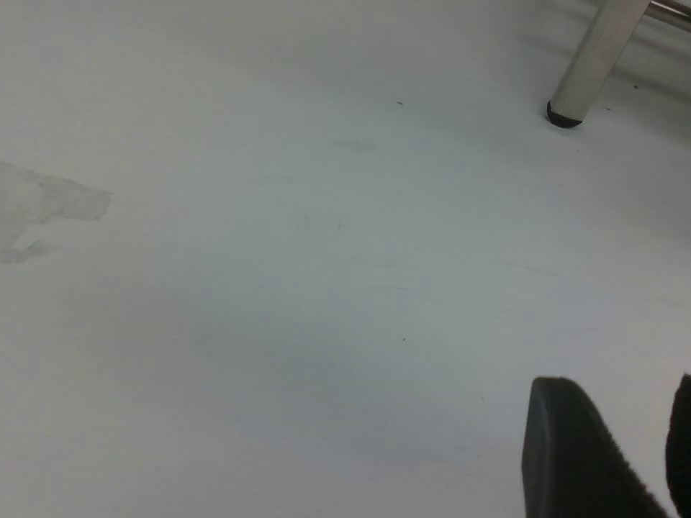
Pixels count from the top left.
What is the direct line distance between the surface at (644, 380) and the surface at (502, 91)? Report lengths in mm. Reply in plain English. -> That's roughly 211 mm.
depth of the surface at (268, 209)
Report lengths in mm. Reply in plain English. -> About 296 mm from the camera.
Report the depth value at the surface at (134, 286). Report lengths in mm. Reply in plain English. -> Roughly 253 mm.
From this vantage point, how far off is the surface at (271, 147)? Report lengths in mm. Reply in plain English. -> Somewhere near 325 mm.
In terms of distance from the camera, does the surface at (644, 380) exceed the surface at (502, 91)? -> No.
Please report the distance between the lens and the surface at (205, 385). Report lengths in mm. Reply in plain English. -> Somewhere near 232 mm.
Quick check: how far is the surface at (205, 385) from the surface at (314, 336)? Report lengths in mm. Reply in plain English. -> roughly 47 mm
Give me the depth of the surface at (314, 336). Report lengths in mm. Reply in plain English. -> It's 256 mm away.
